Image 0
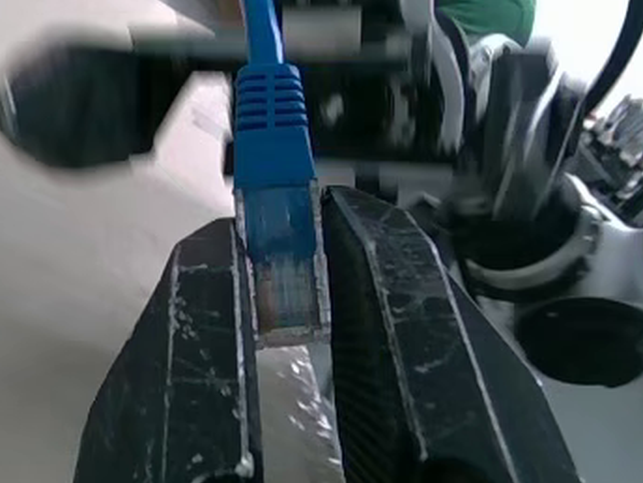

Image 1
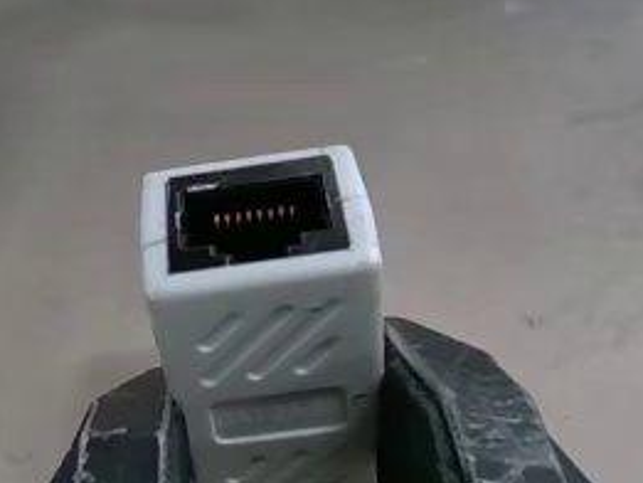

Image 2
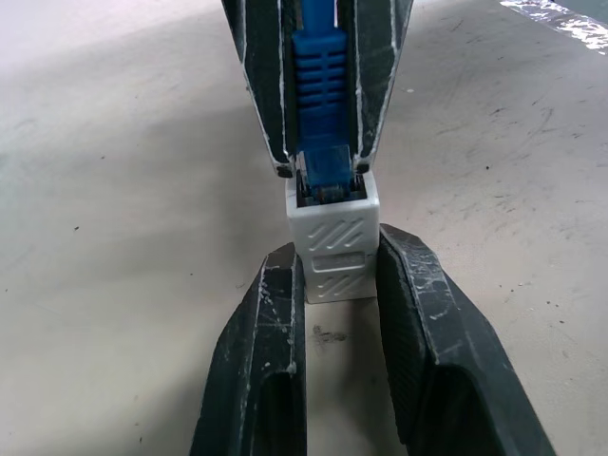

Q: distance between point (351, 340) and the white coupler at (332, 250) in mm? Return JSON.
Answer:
{"answer_mm": 25}
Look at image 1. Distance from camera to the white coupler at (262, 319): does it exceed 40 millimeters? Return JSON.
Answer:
{"answer": true}
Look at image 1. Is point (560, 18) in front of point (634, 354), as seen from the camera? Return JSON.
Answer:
{"answer": false}
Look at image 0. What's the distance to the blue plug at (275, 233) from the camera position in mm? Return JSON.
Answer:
{"answer_mm": 91}
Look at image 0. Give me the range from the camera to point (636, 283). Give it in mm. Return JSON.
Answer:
{"answer_mm": 342}
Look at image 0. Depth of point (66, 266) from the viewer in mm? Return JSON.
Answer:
{"answer_mm": 259}
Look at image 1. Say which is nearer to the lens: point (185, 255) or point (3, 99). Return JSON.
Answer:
{"answer": "point (185, 255)"}
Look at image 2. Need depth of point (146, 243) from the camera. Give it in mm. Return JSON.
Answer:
{"answer_mm": 118}
